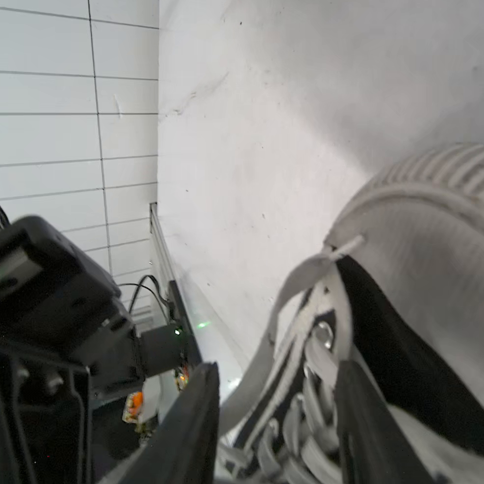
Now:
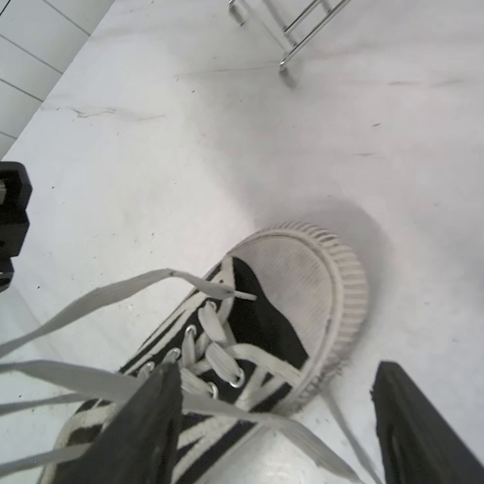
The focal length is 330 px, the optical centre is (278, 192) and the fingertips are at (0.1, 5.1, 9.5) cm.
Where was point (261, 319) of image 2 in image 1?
[408, 357]
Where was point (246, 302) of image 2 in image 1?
[380, 326]
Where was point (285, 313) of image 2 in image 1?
[439, 349]
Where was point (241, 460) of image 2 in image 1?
out of view
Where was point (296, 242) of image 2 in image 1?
[421, 205]
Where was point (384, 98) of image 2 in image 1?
out of view
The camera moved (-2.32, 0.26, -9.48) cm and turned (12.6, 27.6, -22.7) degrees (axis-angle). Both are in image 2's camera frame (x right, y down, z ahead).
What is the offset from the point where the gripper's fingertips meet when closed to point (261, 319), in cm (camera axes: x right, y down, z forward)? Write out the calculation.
Match in image 1: (408, 357)
Lens distortion: small
Corrected for the turn = (408, 357) rotated by (-12.6, -27.6, 22.7) degrees = (155, 466)
Parallax in y = 466 − 319 = 147 px
Pixels from centre = 466 − 192 = 274 px
Depth = (focal length × move down − pixels from centre × move ahead) / parallax = (330 × 0.26 − 274 × (-9.48)) / 147 = (85.8 − (-2597.52)) / 147 = 2683.32 / 147 = 18.3 cm
Right of the camera ≈ -0.9 cm
Down from the camera ≈ 6.6 cm
Offset = (right, down, depth) − fingertips = (-0.9, 6.6, 18.3) − (0.1, 5.1, 9.5) = (-1.0, 1.5, 8.8) cm
Between the fingers? no
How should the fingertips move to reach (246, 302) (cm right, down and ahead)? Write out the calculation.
Match in image 1: (380, 326)
Lens distortion: small
Corrected for the turn = (380, 326) rotated by (-12.6, -27.6, 22.7) degrees = (139, 423)
Parallax in y = 423 − 302 = 121 px
Pixels from centre = 423 − 192 = 231 px
Depth = (focal length × move down − pixels from centre × move ahead) / parallax = (330 × 0.26 − 231 × (-9.48)) / 121 = (85.8 − (-2189.88)) / 121 = 2275.68 / 121 = 18.8 cm
Right of the camera ≈ -1.8 cm
Down from the camera ≈ 5.8 cm
Offset = (right, down, depth) − fingertips = (-1.8, 5.8, 18.8) − (0.1, 5.1, 9.5) = (-1.9, 0.7, 9.3) cm
Between the fingers? no
